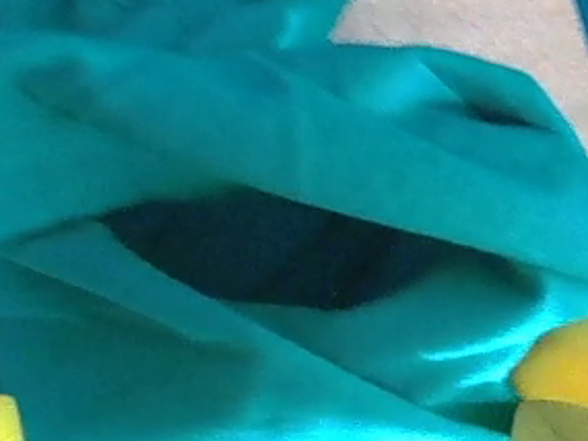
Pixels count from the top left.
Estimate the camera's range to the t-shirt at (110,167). Roughly 0.125 m from the viewpoint.
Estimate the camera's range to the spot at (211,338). Roughly 0.130 m from the viewpoint.
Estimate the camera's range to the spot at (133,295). Roughly 0.130 m from the viewpoint.
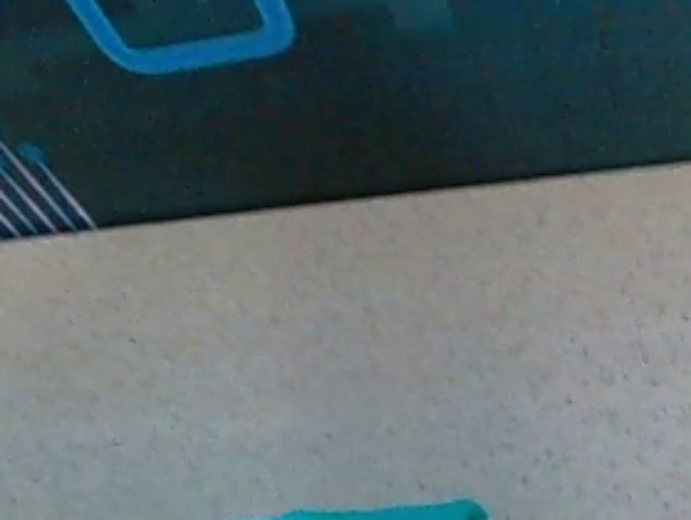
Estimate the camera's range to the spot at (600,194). Roughly 0.630 m from the viewpoint.
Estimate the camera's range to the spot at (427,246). Roughly 0.657 m from the viewpoint.
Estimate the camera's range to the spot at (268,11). Roughly 0.579 m from the viewpoint.
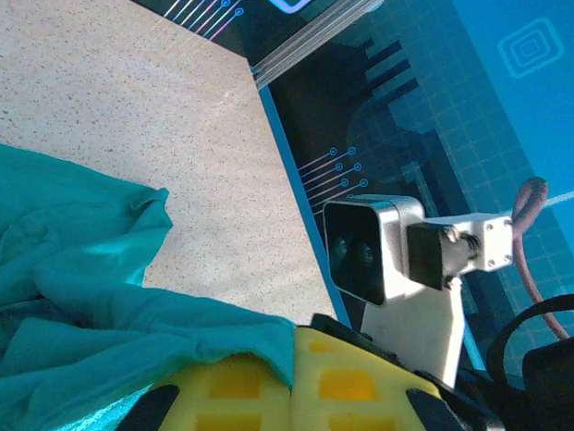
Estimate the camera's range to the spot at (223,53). Roughly 0.746 m from the viewpoint.
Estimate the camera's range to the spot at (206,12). Roughly 0.653 m from the viewpoint.
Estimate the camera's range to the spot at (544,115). Roughly 0.570 m from the viewpoint.
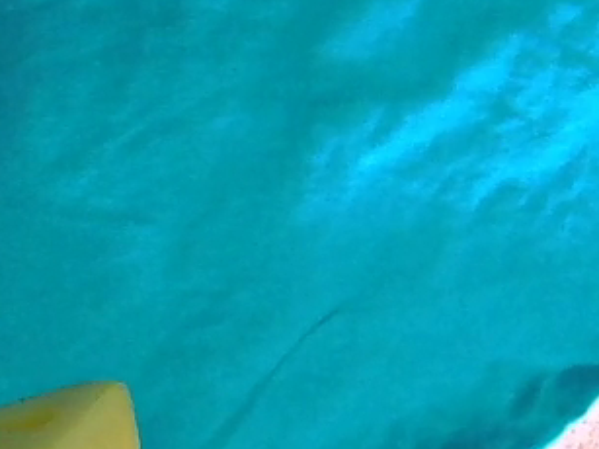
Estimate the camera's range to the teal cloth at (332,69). Roughly 0.193 m from the viewpoint.
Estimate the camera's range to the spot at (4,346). Roughly 0.161 m from the viewpoint.
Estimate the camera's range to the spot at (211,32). Roughly 0.176 m from the viewpoint.
